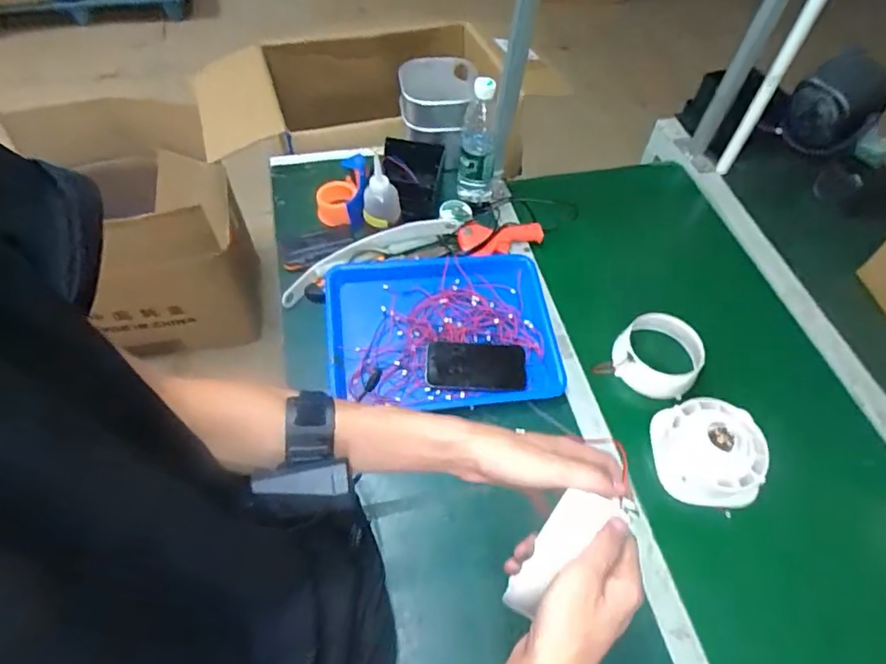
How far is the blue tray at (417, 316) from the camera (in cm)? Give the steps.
Opposite edges: (326, 344), (552, 326)
Physical size ≈ 34.2 cm
Apparent size = √((552 - 326)² + (344 - 326)²) = 227 px
Focal length ≈ 540 px
Distance = focal length × physical size / apparent size = 540 × 34.2 / 227 = 81.4 cm
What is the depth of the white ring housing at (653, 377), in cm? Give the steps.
Opposite edges: (611, 356), (705, 356)
Physical size ≈ 14.5 cm
Apparent size = 705 - 611 = 94 px
Distance = focal length × physical size / apparent size = 540 × 14.5 / 94 = 83.3 cm
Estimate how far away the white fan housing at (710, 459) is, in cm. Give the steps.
Opposite edges: (652, 453), (770, 453)
Physical size ≈ 15.9 cm
Apparent size = 770 - 652 = 118 px
Distance = focal length × physical size / apparent size = 540 × 15.9 / 118 = 72.8 cm
